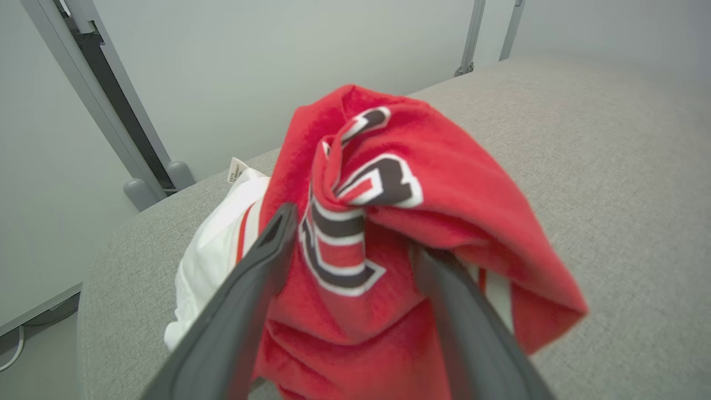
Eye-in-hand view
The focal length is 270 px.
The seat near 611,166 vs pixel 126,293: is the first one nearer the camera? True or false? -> False.
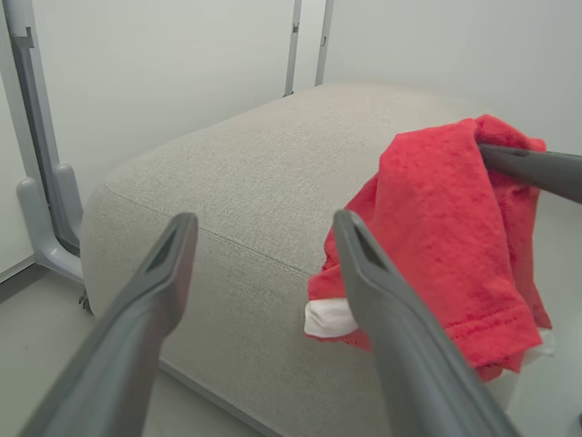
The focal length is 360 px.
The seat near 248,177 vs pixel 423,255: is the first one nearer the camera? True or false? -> False.
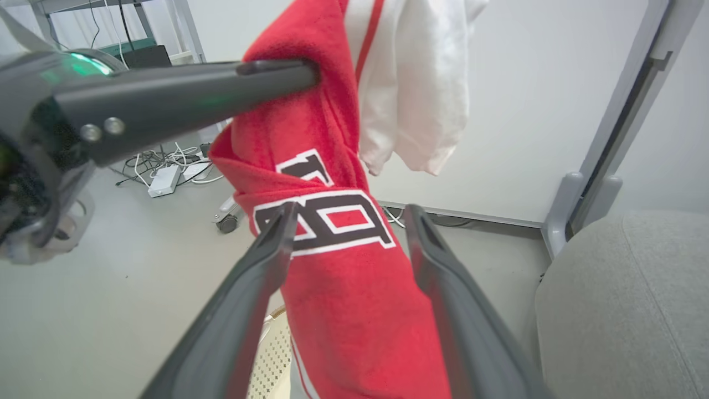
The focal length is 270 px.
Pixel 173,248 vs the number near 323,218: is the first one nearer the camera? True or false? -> False.
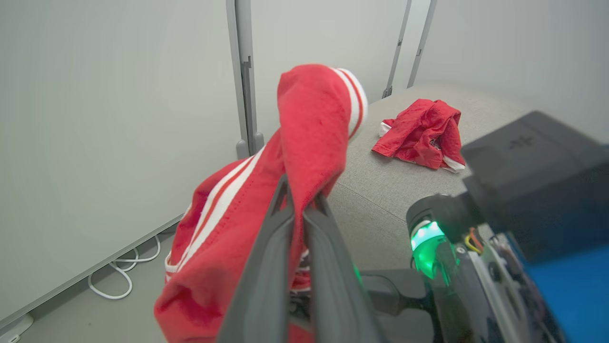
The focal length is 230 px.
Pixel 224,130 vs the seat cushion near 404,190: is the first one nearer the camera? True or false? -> False.
